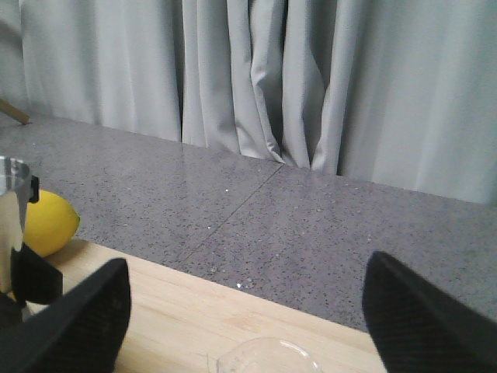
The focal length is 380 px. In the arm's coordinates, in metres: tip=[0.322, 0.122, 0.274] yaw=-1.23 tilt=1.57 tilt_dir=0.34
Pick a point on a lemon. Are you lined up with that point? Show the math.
Lemon: pixel (52, 221)
Spot straight below the gripper: below the picture
Gap right in the picture ≈ -0.163 m
Gap up in the picture ≈ 0.190 m
Picture right, in the arm's axes = (cos(yaw), sin(yaw)) = (cos(-1.23), sin(-1.23)) = (0.334, -0.942)
Picture up, in the arm's axes = (-sin(yaw), cos(yaw)) = (0.942, 0.334)
Move = gap right * picture right + gap up * picture up = -0.163 * (0.334, -0.942) + 0.190 * (0.942, 0.334) = (0.125, 0.217) m
Goal = tip + move = (0.322, 0.122) + (0.125, 0.217) = (0.447, 0.339) m
Distance to move = sqrt(0.125^2 + 0.217^2) = 0.250 m
Lined up (within 0.02 m)? 0.250 >= 0.02, so no
